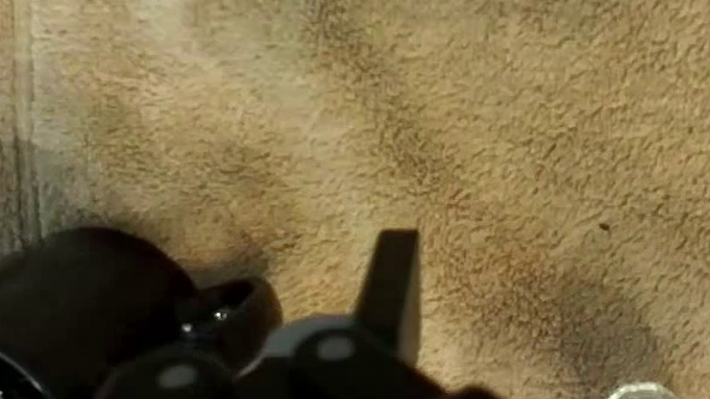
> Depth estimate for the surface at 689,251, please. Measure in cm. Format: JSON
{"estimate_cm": 28.6}
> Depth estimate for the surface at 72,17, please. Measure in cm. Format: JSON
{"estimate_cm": 31.4}
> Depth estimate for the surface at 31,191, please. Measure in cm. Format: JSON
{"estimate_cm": 33.2}
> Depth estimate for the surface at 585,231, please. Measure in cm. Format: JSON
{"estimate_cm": 29.4}
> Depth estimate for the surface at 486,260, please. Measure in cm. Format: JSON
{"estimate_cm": 30.4}
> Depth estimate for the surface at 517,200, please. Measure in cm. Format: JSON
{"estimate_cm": 29.7}
